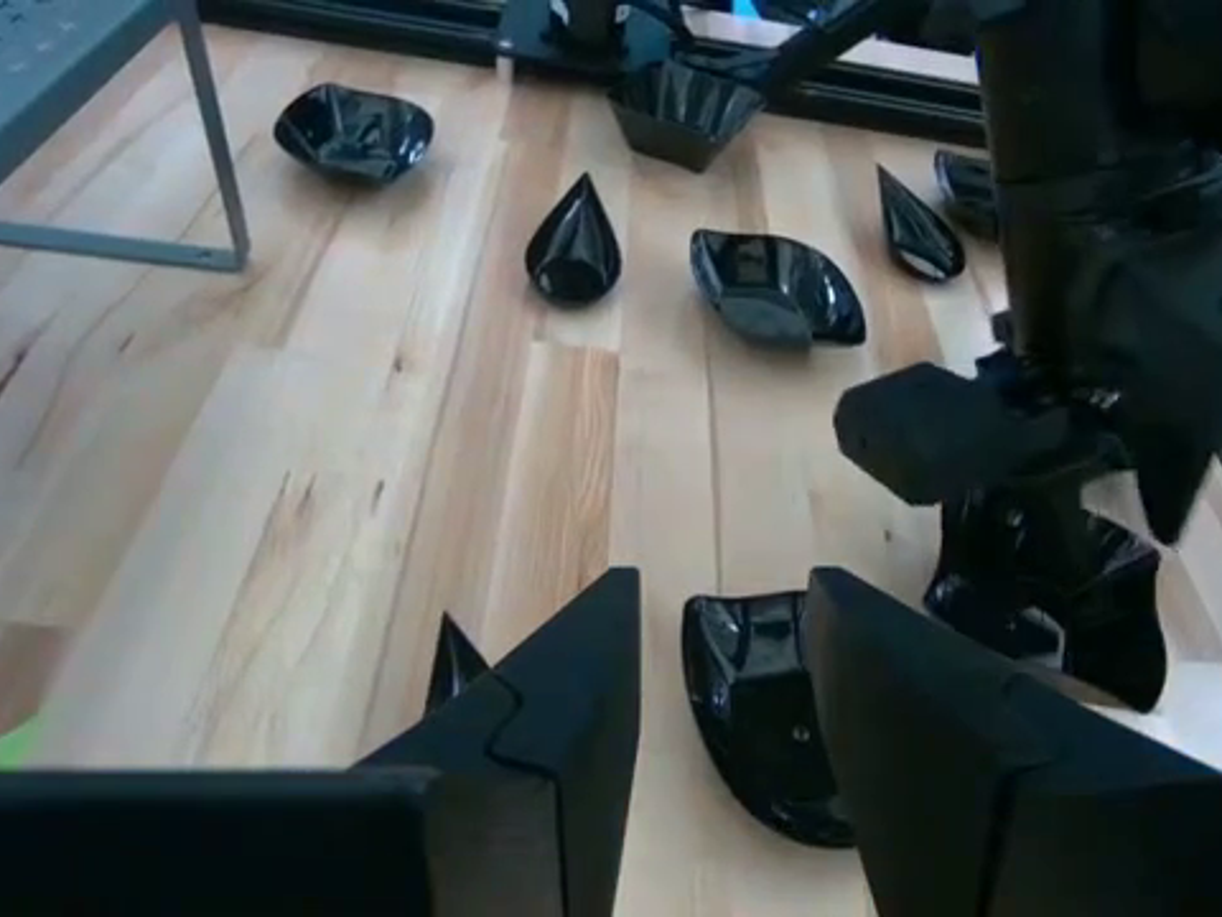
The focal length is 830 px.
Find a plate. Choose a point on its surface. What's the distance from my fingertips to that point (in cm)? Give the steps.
Where the fingertips would meet: at (731, 610), depth ≈ 11.0 cm
Plate: at (765, 739), depth ≈ 25.9 cm
Forward = object depth − fingertip depth = 25.9 − 11.0 = 14.9 cm
Right of the fingertips ≈ 2.5 cm
Down from the fingertips ≈ 6.7 cm
Total distance = √(forward² + right² + down²) = √(14.9² + 2.5² + 6.7²) = 16.5 cm
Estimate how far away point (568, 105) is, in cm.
57.8
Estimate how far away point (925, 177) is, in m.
0.592
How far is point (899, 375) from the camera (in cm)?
28.8
